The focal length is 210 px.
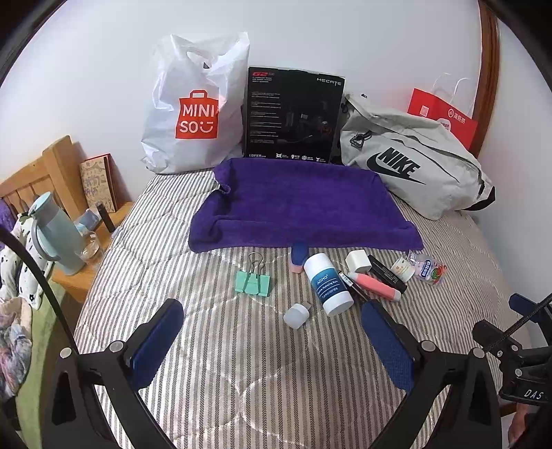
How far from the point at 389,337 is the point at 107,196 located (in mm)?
831

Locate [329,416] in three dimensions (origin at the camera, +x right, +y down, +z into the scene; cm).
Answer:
(5.8, 18.1, 15.5)

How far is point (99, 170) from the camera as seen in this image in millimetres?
517

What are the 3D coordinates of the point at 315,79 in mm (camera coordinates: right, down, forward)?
(91, -338, 349)

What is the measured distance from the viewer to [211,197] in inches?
12.62

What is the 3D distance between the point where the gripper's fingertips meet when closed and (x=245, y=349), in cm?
11.7

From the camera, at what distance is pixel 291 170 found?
1.428 feet

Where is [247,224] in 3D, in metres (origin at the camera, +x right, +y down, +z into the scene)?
(-0.034, -0.021, 0.289)

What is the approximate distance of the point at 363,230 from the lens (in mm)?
298

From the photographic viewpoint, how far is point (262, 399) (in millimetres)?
169

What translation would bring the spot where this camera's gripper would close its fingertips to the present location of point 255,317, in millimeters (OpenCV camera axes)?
(-21, 56, 106)

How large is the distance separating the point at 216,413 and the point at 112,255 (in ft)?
0.93

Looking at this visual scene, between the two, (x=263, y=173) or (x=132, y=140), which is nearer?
(x=263, y=173)

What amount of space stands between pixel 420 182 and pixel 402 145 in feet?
0.30

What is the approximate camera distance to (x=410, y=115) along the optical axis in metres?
0.34

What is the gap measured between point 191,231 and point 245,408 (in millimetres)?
226

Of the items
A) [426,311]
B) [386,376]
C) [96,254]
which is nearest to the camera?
[386,376]

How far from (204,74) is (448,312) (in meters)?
0.61

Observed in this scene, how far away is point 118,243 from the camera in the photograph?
29.6 cm

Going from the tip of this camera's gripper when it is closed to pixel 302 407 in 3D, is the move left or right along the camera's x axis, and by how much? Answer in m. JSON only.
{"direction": "right", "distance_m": 0.030}

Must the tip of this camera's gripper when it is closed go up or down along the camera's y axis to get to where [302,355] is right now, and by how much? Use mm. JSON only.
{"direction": "down", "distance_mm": 90}

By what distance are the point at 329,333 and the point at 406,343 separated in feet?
0.57

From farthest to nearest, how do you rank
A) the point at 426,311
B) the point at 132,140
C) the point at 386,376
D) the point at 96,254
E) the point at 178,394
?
the point at 132,140
the point at 96,254
the point at 426,311
the point at 386,376
the point at 178,394

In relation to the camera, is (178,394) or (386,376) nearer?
(178,394)

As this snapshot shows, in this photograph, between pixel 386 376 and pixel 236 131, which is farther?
pixel 236 131

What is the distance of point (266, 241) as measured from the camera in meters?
0.30

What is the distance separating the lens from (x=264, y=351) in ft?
0.68
